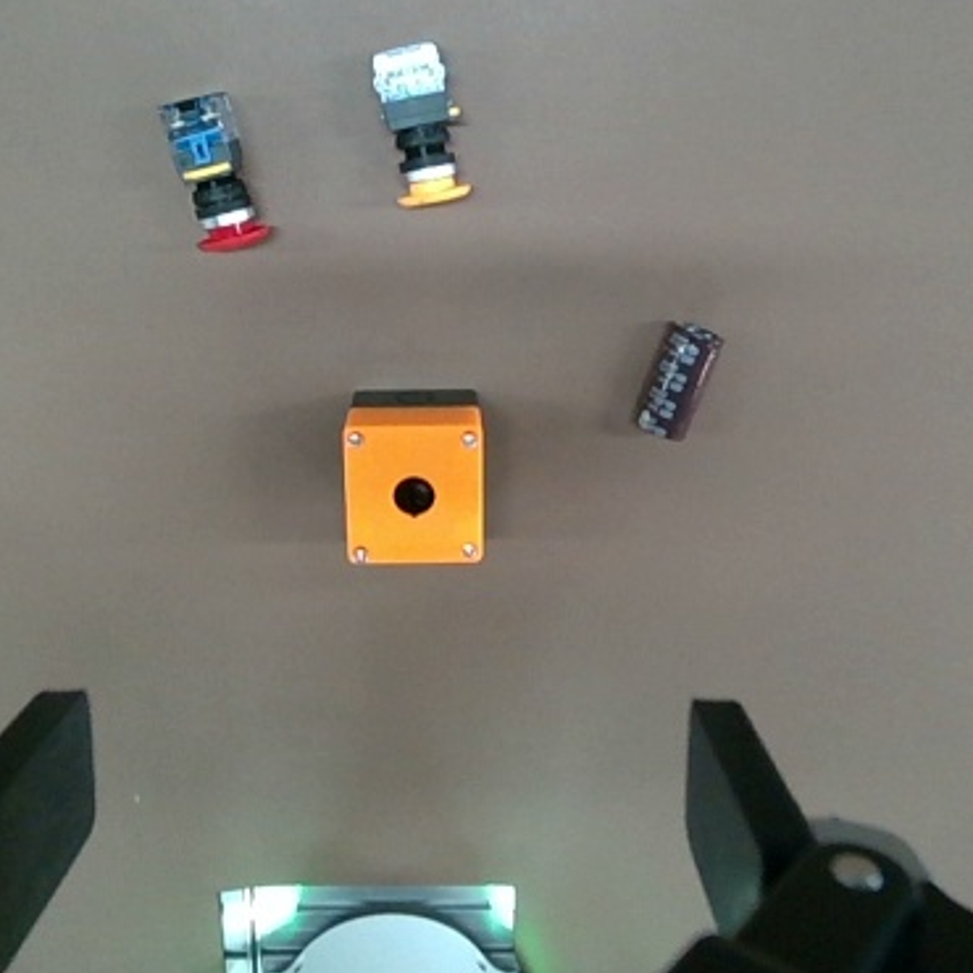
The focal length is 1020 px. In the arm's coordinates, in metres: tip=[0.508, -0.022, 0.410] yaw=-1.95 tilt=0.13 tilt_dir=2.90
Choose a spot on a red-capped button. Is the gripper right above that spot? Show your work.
Red-capped button: pixel (214, 172)
Going straight down, the gripper lands at: (425, 278)
Gap right in the picture ≈ -0.105 m
Gap up in the picture ≈ 0.063 m
Picture right, in the arm's axes = (cos(yaw), sin(yaw)) = (cos(-1.95), sin(-1.95)) = (-0.370, -0.929)
Picture up, in the arm's axes = (-sin(yaw), cos(yaw)) = (0.929, -0.370)
Move = gap right × picture right + gap up × picture up = -0.105 × (-0.370, -0.929) + 0.063 × (0.929, -0.370) = (0.097, 0.074) m
New position = tip + move = (0.508, -0.022) + (0.097, 0.074) = (0.605, 0.052) m
Distance to move = √(0.097² + 0.074²) = 0.122 m
Lined up (within 0.02 m)? 0.122 ≥ 0.02, so no
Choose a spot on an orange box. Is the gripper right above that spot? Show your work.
Orange box: pixel (411, 479)
Going straight down, the gripper lands at: (425, 278)
Gap right in the picture ≈ -0.010 m
Gap up in the picture ≈ -0.100 m
Picture right, in the arm's axes = (cos(yaw), sin(yaw)) = (cos(-1.95), sin(-1.95)) = (-0.370, -0.929)
Picture up, in the arm's axes = (-sin(yaw), cos(yaw)) = (0.929, -0.370)
Move = gap right × picture right + gap up × picture up = -0.010 × (-0.370, -0.929) + (-0.100) × (0.929, -0.370) = (-0.089, 0.046) m
New position = tip + move = (0.508, -0.022) + (-0.089, 0.046) = (0.419, 0.024) m
Distance to move = √((-0.089)² + 0.046²) = 0.100 m
Lined up (within 0.02 m)? 0.100 ≥ 0.02, so no
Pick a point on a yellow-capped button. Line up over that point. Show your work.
Yellow-capped button: pixel (419, 122)
Going straight down, the gripper lands at: (425, 278)
Gap right in the picture ≈ -0.001 m
Gap up in the picture ≈ 0.086 m
Picture right, in the arm's axes = (cos(yaw), sin(yaw)) = (cos(-1.95), sin(-1.95)) = (-0.370, -0.929)
Picture up, in the arm's axes = (-sin(yaw), cos(yaw)) = (0.929, -0.370)
Move = gap right × picture right + gap up × picture up = -0.001 × (-0.370, -0.929) + 0.086 × (0.929, -0.370) = (0.080, -0.031) m
New position = tip + move = (0.508, -0.022) + (0.080, -0.031) = (0.588, -0.053) m
Distance to move = √(0.080² + (-0.031)²) = 0.086 m
Lined up to begin with (within 0.02 m)? 0.086 ≥ 0.02, so no
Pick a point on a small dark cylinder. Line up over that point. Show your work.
Small dark cylinder: pixel (679, 377)
Going straight down, the gripper lands at: (425, 278)
Gap right in the picture ≈ 0.139 m
Gap up in the picture ≈ -0.053 m
Picture right, in the arm's axes = (cos(yaw), sin(yaw)) = (cos(-1.95), sin(-1.95)) = (-0.370, -0.929)
Picture up, in the arm's axes = (-sin(yaw), cos(yaw)) = (0.929, -0.370)
Move = gap right × picture right + gap up × picture up = 0.139 × (-0.370, -0.929) + (-0.053) × (0.929, -0.370) = (-0.101, -0.110) m
New position = tip + move = (0.508, -0.022) + (-0.101, -0.110) = (0.407, -0.132) m
Distance to move = √((-0.101)² + (-0.110)²) = 0.149 m
Lined up to begin with (within 0.02 m)? 0.149 ≥ 0.02, so no
